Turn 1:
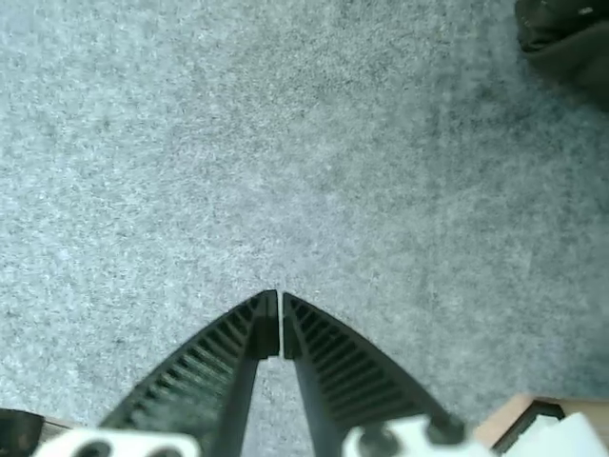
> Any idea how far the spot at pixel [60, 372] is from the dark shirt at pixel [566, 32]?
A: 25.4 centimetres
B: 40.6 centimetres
B
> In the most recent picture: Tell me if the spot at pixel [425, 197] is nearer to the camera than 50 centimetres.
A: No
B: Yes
B
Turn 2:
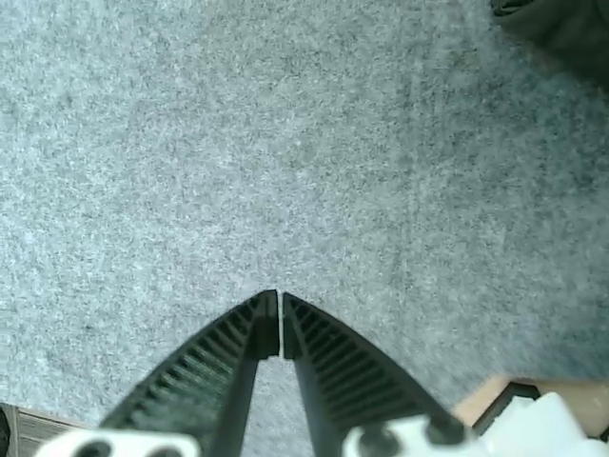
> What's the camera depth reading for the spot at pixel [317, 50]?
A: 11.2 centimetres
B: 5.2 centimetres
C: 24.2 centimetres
C
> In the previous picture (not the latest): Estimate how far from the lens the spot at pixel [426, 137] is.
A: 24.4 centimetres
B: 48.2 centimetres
A
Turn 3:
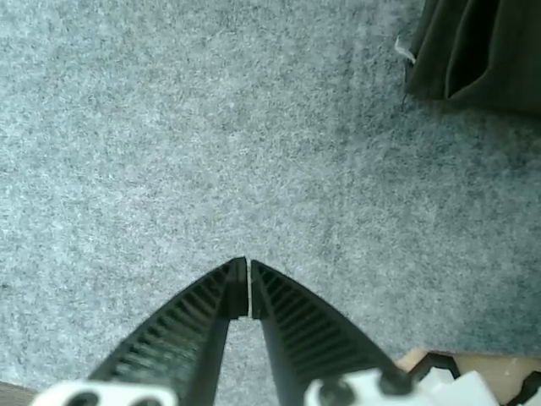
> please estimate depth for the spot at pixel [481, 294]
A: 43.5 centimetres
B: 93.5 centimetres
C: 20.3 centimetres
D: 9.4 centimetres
C
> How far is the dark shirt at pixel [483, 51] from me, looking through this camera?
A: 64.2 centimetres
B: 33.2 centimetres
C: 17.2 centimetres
C
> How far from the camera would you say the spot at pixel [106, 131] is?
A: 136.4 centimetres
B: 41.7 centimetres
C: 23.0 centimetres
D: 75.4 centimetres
C
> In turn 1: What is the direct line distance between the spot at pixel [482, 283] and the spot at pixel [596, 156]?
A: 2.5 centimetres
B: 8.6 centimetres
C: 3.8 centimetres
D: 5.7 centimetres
B
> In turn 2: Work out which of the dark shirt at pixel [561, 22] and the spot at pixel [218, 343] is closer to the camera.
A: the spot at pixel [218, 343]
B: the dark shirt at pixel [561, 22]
A
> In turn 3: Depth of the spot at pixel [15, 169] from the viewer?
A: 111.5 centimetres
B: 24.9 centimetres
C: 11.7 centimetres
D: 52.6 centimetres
B
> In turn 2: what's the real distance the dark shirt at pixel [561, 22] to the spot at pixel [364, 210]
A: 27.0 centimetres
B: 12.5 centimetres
B
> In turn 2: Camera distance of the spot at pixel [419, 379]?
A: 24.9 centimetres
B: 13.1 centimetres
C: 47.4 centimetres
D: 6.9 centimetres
A
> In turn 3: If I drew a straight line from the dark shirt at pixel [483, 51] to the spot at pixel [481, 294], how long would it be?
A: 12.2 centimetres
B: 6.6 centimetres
A
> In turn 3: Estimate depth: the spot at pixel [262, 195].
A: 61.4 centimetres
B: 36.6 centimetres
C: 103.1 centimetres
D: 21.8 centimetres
D
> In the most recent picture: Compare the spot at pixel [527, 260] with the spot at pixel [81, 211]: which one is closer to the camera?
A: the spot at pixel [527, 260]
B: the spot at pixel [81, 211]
A
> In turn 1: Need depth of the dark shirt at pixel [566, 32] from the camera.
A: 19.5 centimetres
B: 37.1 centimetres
A
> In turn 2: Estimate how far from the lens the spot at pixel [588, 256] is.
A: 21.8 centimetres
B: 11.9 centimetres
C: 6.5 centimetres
A
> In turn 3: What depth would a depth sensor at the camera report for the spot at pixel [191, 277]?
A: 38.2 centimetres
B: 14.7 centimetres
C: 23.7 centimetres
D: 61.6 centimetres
C
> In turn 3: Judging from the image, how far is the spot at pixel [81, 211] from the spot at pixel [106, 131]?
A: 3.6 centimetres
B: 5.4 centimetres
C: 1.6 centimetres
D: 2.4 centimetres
B
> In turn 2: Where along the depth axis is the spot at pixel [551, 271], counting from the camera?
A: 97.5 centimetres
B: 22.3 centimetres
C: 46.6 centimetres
B
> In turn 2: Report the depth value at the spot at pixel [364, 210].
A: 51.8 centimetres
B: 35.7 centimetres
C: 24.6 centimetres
C
